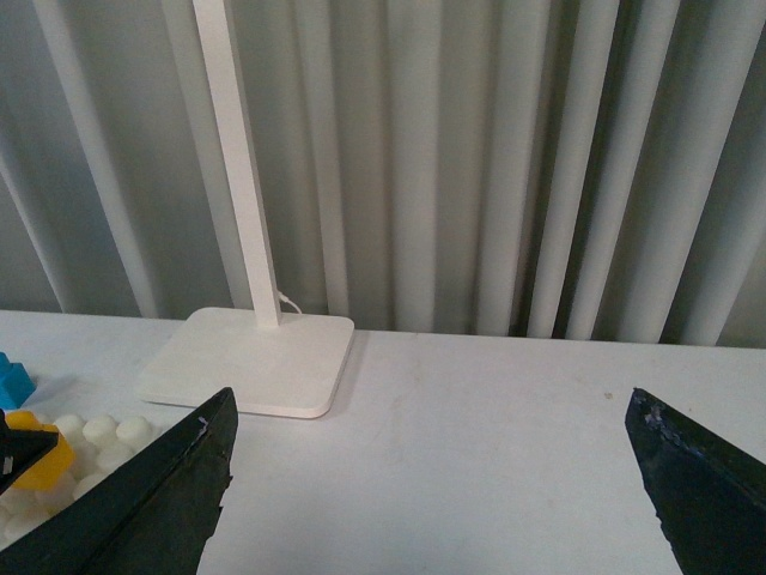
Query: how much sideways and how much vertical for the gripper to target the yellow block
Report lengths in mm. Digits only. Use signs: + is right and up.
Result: (-235, -192)
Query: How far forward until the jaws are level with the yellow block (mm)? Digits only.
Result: 136
